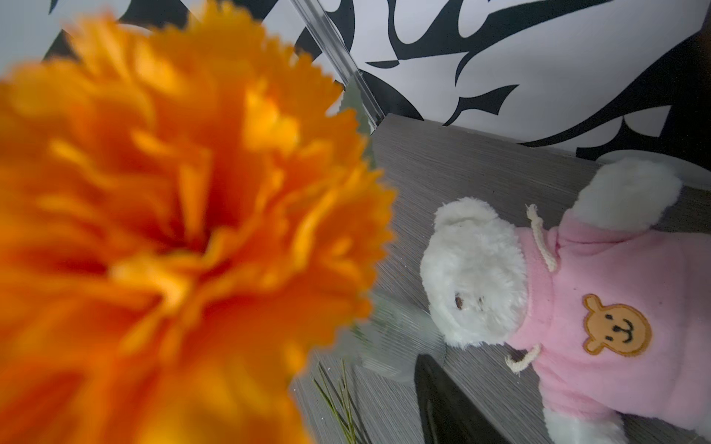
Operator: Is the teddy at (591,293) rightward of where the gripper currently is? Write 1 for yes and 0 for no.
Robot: 1
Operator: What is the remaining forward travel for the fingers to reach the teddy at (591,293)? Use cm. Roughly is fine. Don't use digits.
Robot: Eight centimetres.
